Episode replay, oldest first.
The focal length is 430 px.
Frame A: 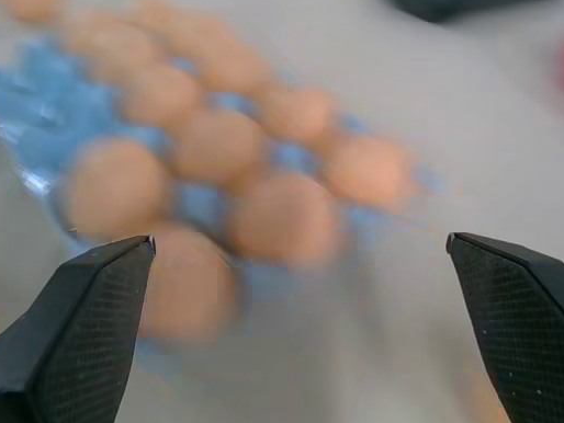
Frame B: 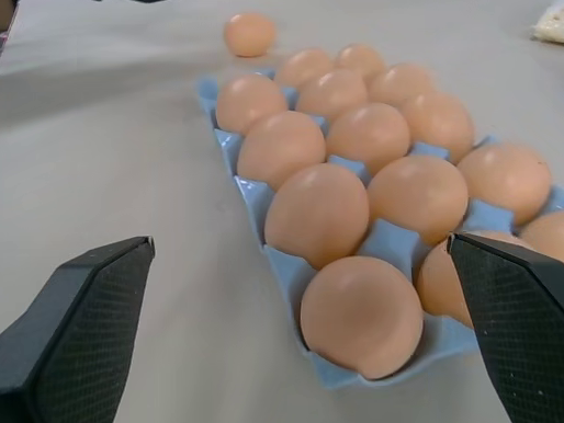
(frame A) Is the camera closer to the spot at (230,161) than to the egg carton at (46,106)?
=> yes
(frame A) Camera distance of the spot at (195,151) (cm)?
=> 17.6 cm
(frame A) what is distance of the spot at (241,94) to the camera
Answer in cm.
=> 22.0 cm
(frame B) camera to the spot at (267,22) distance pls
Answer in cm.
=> 40.3 cm
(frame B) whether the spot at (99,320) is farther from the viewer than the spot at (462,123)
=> no
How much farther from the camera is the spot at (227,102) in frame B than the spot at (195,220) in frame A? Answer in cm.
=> 7.7 cm
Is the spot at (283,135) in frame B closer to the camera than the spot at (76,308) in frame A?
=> no
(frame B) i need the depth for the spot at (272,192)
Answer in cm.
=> 20.5 cm
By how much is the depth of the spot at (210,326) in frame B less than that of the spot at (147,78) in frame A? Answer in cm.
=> 3.0 cm
